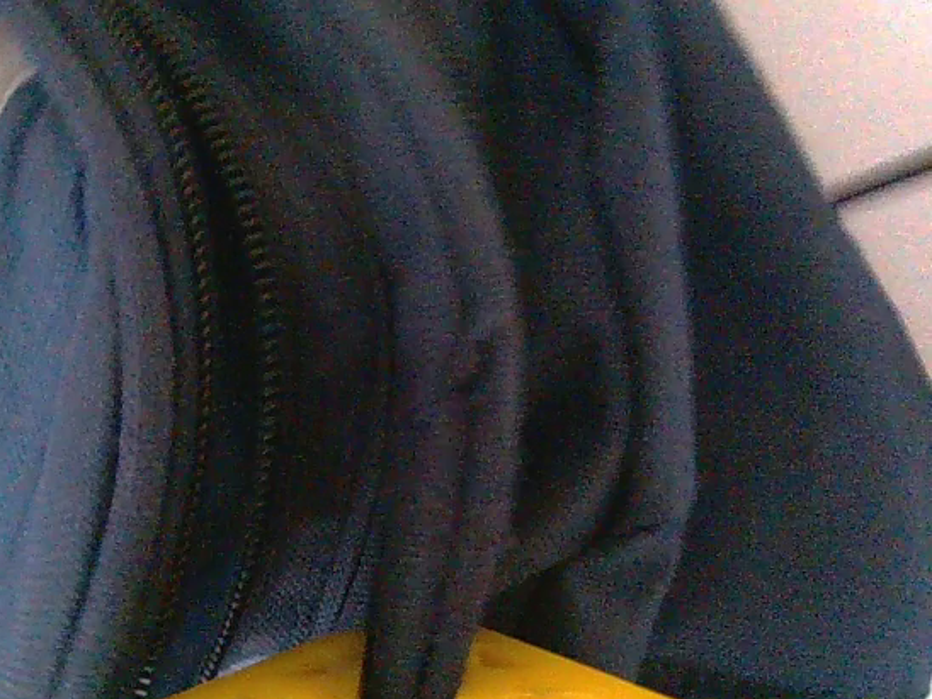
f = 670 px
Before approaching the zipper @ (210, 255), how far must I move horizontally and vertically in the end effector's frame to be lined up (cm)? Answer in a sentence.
Move 2.3 cm left and 5.4 cm up.
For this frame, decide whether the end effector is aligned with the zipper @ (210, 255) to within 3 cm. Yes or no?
no
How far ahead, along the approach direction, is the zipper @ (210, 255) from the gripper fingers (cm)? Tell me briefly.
1.2 cm forward.
